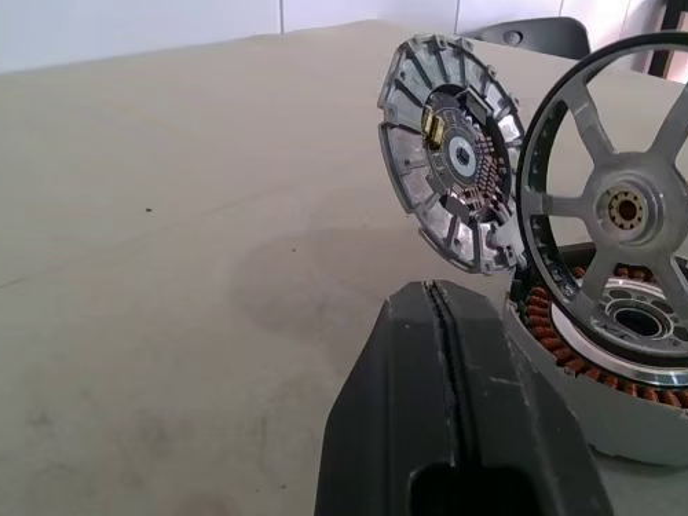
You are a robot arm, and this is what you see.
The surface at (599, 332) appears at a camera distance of 16.4cm.
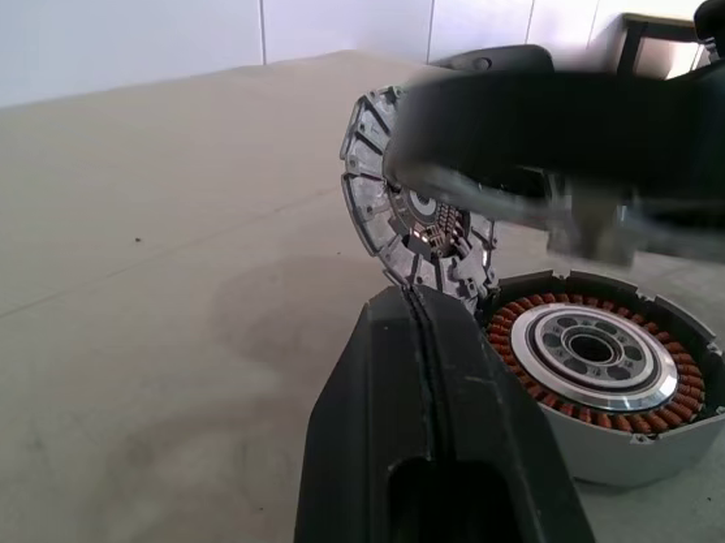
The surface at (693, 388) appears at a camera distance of 17.4cm.
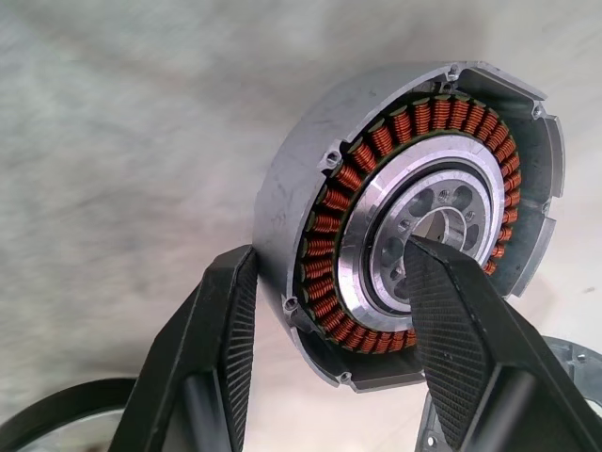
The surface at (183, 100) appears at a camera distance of 9.6cm.
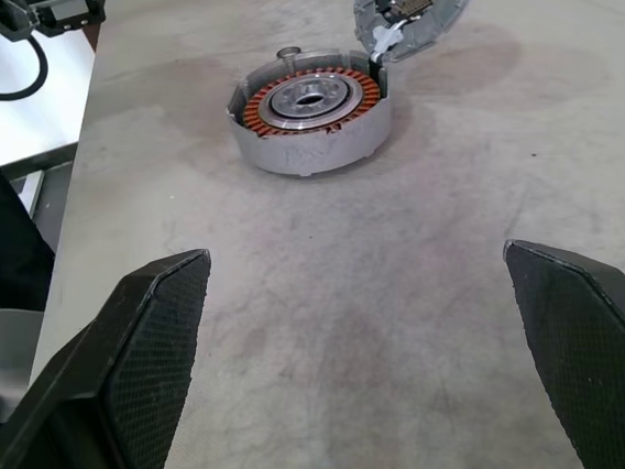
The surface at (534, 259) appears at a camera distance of 8.8cm.
